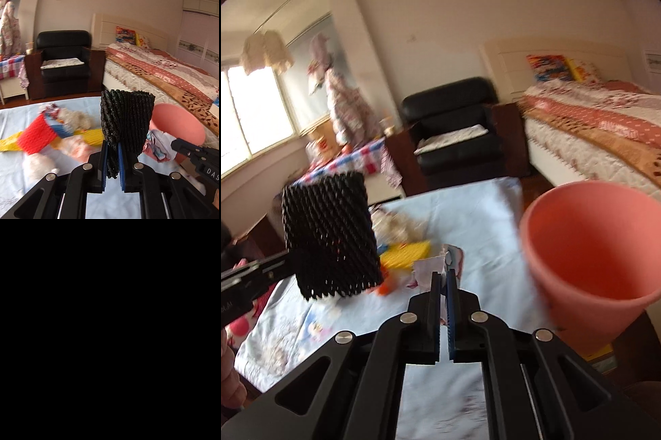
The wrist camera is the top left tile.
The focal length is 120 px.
which nearer the surface at (108, 107) or the black armchair seen at (64, 74) = the surface at (108, 107)
shallower of the bed seen at (172, 75) and the surface at (33, 94) = the bed seen at (172, 75)
the surface at (101, 22) range from camera = 154 centimetres
farther from viewpoint the surface at (168, 26) vs the surface at (160, 141) = the surface at (168, 26)
the surface at (33, 150) camera distance = 22 centimetres
depth of the surface at (121, 43) = 154 centimetres
